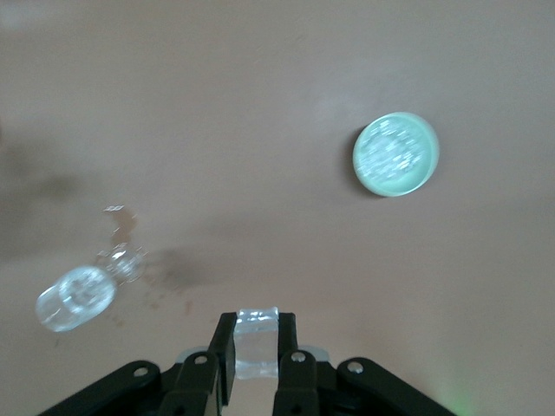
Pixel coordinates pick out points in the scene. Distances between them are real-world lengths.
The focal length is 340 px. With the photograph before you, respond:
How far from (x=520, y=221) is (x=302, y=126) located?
0.444 meters

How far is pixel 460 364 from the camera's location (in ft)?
2.177

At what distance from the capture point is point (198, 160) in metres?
0.610

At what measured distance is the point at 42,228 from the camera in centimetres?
63.0

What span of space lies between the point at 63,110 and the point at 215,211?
328 millimetres

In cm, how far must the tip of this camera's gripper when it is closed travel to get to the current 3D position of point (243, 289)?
49.4

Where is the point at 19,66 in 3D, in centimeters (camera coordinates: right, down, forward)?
(-46.1, -25.4, 59.0)

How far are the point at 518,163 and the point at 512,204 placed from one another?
7.6cm

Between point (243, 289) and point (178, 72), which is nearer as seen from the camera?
point (178, 72)

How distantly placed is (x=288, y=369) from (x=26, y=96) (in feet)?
2.346

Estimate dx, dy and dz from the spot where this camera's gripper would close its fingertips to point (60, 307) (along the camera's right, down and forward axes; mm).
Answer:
(-294, 77, 299)

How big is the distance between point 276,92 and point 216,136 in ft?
0.434

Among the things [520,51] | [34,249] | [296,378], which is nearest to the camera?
[296,378]

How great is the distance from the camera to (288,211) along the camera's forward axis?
0.621 meters

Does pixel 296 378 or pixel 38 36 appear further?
pixel 38 36

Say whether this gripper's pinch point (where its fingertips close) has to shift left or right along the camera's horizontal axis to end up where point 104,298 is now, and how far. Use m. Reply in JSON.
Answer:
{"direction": "left", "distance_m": 0.251}

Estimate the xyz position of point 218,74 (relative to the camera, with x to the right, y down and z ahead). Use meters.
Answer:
(-0.108, -0.238, 0.589)

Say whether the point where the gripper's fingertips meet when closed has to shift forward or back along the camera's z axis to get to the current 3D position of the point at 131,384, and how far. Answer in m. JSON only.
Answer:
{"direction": "back", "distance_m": 0.062}

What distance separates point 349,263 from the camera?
635 mm

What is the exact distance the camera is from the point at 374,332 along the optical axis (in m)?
0.655

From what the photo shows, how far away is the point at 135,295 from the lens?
2.129 feet

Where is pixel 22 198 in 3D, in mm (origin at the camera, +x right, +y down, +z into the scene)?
(-482, -21, 622)

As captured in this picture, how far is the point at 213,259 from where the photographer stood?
636 mm

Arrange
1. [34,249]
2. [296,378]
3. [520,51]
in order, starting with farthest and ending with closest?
[34,249] > [520,51] > [296,378]

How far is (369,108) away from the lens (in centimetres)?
59.3

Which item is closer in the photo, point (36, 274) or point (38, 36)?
point (38, 36)

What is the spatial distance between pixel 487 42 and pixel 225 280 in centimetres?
63.3
